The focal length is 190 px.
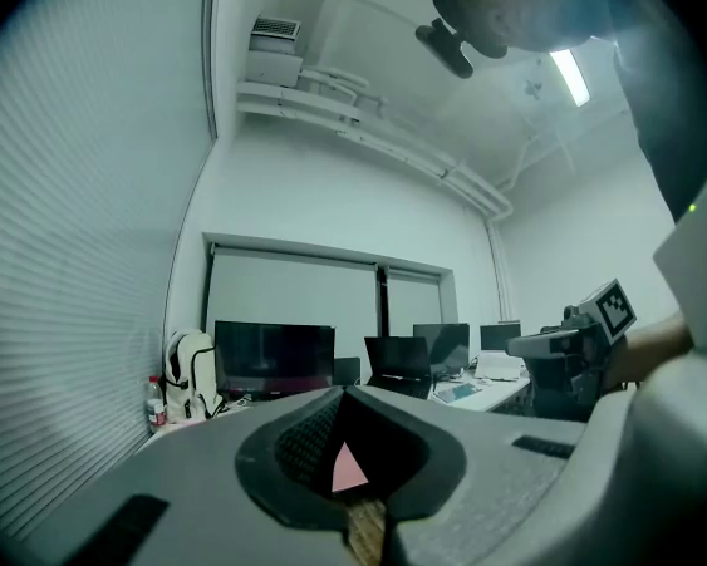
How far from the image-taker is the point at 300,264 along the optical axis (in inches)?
54.77

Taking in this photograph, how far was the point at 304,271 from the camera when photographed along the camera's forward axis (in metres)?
1.388

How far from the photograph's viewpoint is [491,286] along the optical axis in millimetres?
2283

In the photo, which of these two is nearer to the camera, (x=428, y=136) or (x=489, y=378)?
(x=489, y=378)

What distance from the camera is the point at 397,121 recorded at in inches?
74.11

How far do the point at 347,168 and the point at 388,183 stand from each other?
18.02 inches

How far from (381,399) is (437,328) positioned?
139.6 cm

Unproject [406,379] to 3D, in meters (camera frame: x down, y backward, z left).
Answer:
(0.514, -0.927, -0.288)

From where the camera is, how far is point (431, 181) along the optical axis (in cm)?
222.4

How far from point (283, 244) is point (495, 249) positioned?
288.5 cm

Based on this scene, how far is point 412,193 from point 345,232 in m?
1.050

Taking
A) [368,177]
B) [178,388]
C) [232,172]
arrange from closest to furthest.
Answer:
[178,388] → [232,172] → [368,177]

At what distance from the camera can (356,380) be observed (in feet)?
3.754

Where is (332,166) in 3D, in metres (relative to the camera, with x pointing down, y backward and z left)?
(-1.070, -1.582, 0.182)

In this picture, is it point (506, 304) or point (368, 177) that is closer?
point (368, 177)

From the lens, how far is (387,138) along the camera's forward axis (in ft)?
5.307

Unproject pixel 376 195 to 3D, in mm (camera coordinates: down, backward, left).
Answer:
(-829, -1708, -218)

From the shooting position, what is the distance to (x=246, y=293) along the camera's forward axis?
1.177 meters

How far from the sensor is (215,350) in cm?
75.2

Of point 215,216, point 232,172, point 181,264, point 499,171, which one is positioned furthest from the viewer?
point 499,171

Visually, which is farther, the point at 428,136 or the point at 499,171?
the point at 499,171

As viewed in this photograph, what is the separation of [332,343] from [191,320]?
86.5 centimetres

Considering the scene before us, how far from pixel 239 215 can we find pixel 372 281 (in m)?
1.151
